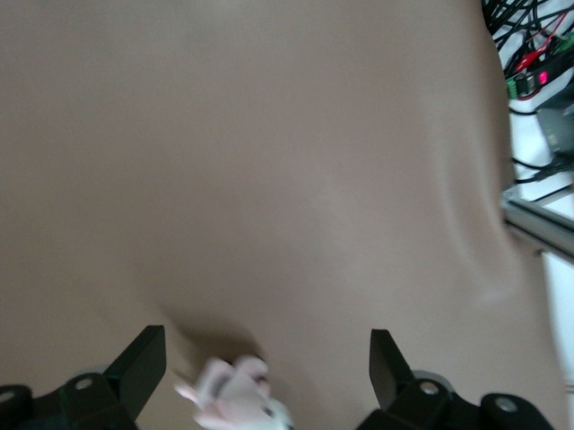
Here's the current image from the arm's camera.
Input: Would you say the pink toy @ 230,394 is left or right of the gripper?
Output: Hmm, left.
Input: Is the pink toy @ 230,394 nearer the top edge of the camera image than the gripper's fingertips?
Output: No.
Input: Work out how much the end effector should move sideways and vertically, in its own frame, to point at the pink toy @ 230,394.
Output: The gripper should go 0.078 meters left and 0.225 meters down.
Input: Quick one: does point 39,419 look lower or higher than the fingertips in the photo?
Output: In the photo, point 39,419 appears lower than the fingertips.
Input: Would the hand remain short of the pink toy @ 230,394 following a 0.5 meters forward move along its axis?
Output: No
